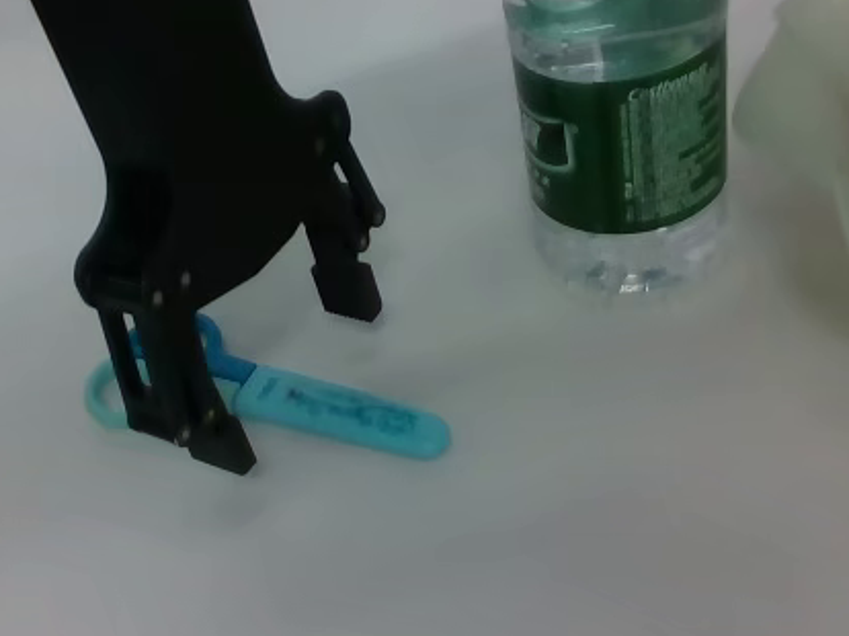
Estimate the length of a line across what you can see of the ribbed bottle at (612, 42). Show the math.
Real size ≈ 5.8 cm
Edges: (509, 42), (726, 42)
Size in the image = 726 − 509 = 217 px
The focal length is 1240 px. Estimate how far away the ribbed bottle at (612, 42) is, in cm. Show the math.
Distance from the camera = focal length × real size / size in the image = 1240 × 5.8 / 217 = 33.1 cm
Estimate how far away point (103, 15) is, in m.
0.268
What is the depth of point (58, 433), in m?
0.395
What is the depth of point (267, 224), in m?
0.314
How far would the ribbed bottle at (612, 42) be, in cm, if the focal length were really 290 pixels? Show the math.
Distance from the camera = focal length × real size / size in the image = 290 × 5.8 / 217 = 7.8 cm
